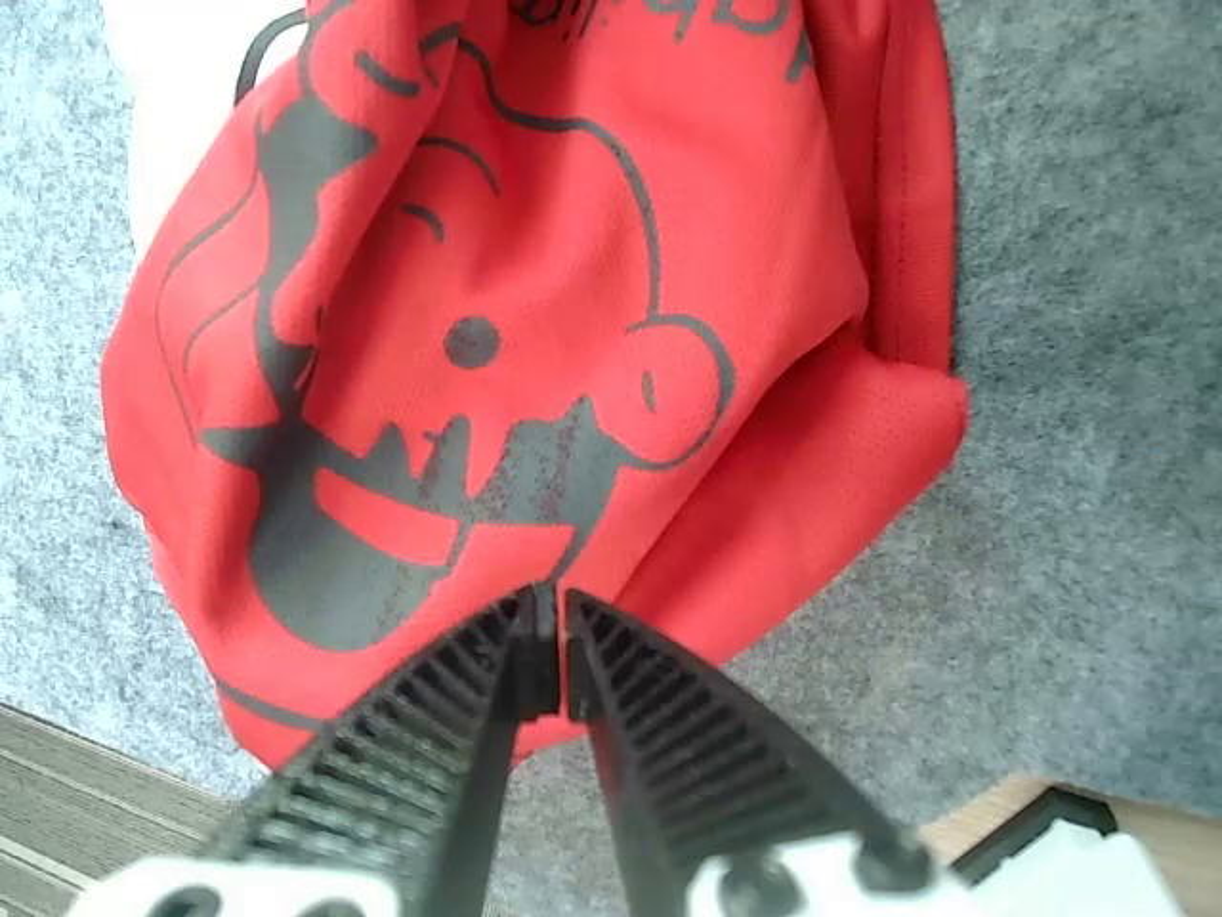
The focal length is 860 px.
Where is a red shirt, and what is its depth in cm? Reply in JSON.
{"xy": [518, 325], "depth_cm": 15.0}
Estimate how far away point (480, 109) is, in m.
0.160
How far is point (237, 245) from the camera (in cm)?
14.8
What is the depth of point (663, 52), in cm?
15.7
